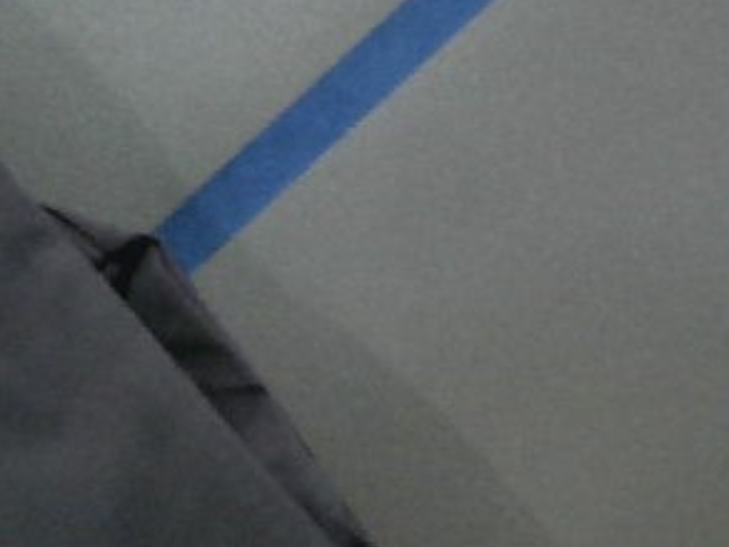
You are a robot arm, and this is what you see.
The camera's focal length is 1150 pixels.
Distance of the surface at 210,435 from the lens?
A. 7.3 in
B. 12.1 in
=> A
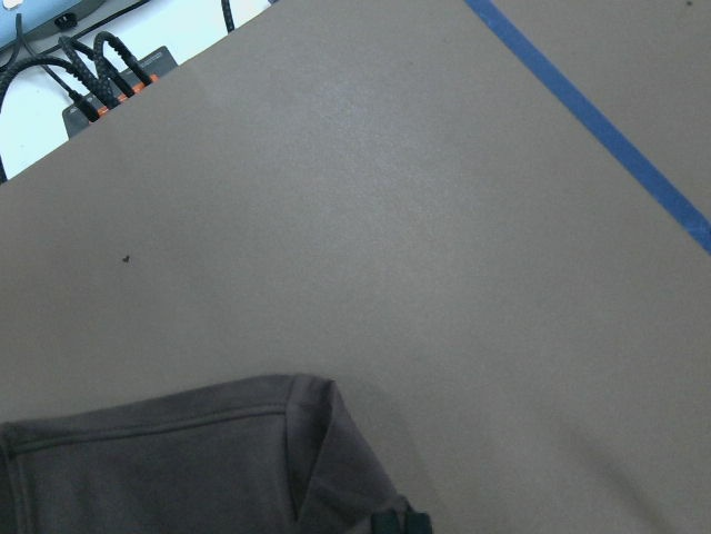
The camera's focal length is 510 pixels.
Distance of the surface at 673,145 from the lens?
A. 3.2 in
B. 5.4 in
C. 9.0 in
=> C
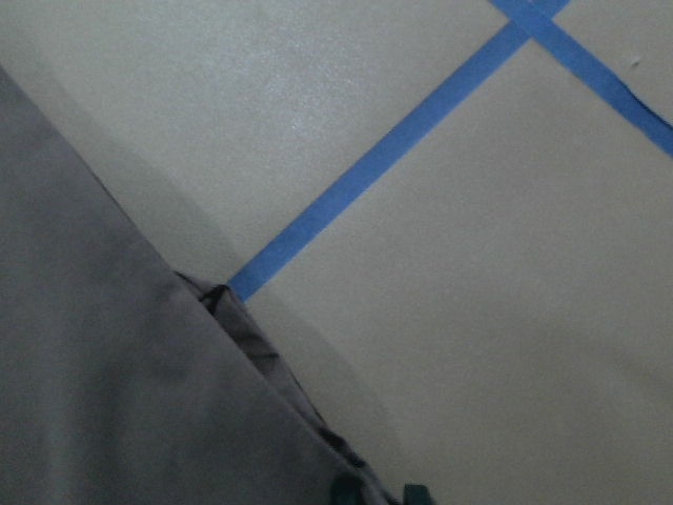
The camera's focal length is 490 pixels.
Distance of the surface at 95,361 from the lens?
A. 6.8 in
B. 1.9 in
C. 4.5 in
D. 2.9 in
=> A
